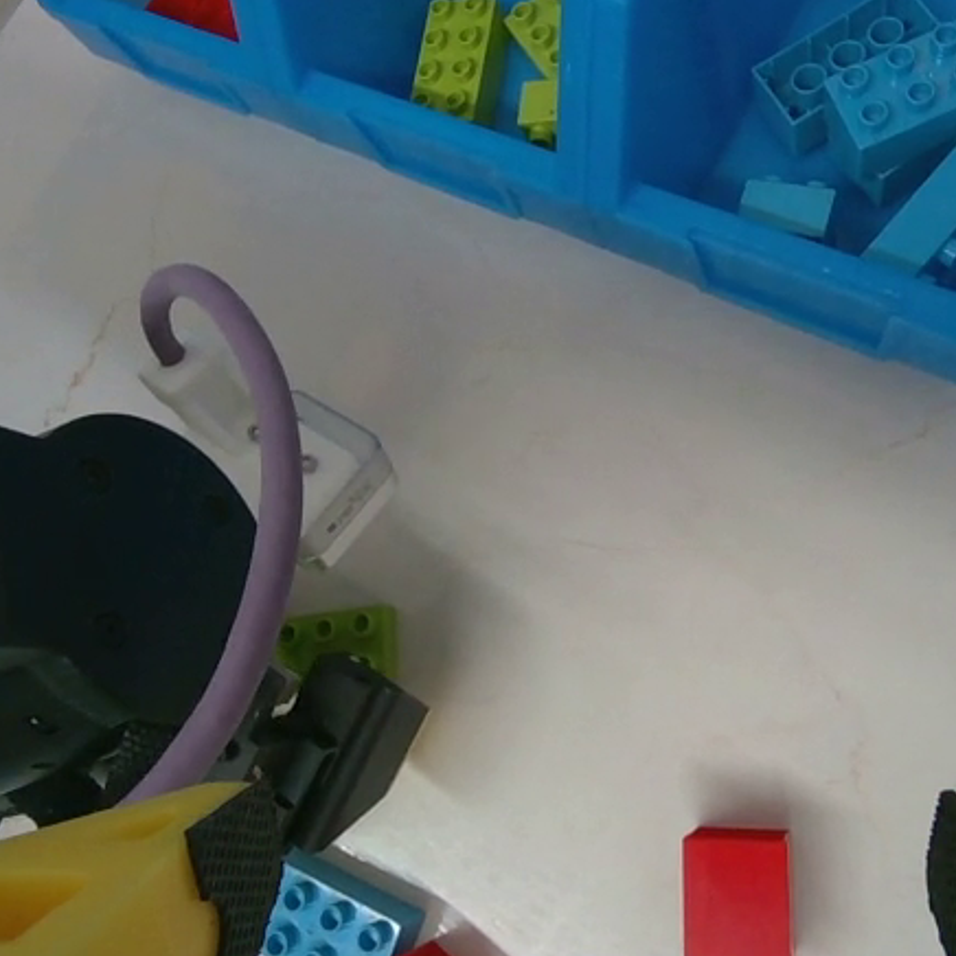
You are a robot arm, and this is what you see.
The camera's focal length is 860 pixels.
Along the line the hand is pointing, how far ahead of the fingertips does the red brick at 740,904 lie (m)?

Around 0.11 m

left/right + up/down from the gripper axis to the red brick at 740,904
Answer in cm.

4 cm right and 15 cm down

